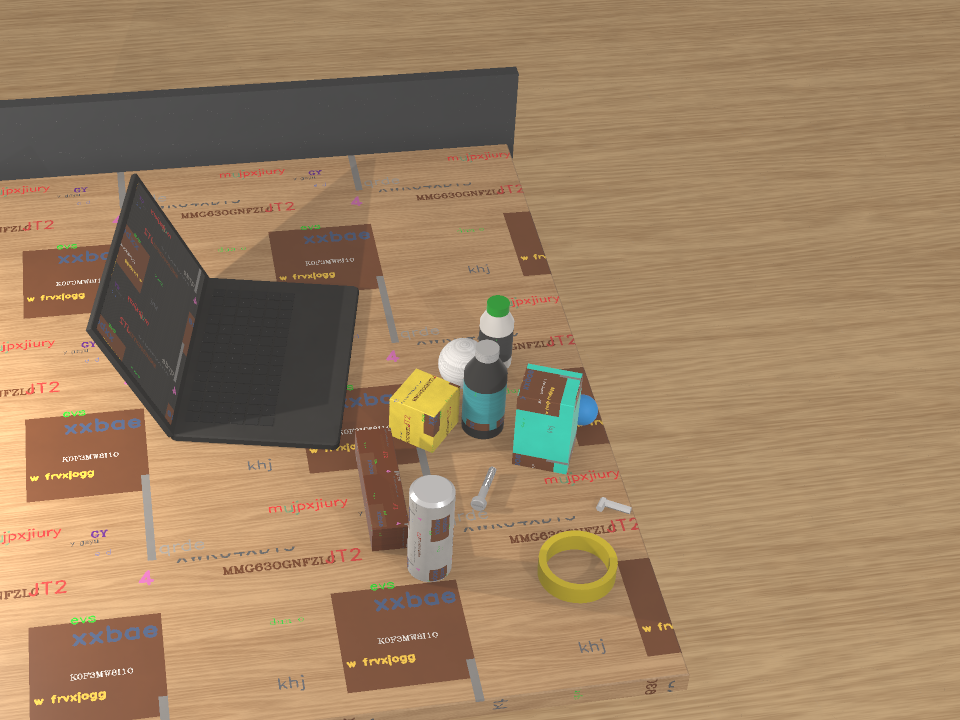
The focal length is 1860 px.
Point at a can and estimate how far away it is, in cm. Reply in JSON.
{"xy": [430, 528], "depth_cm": 212.5}
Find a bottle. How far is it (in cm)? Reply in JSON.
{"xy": [484, 392], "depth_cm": 232.1}
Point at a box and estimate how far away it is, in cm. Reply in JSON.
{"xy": [381, 489], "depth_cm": 224.7}
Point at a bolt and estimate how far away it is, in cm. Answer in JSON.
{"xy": [480, 499], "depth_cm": 227.0}
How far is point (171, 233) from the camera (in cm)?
250.1
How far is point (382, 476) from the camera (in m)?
2.263
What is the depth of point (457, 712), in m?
2.073
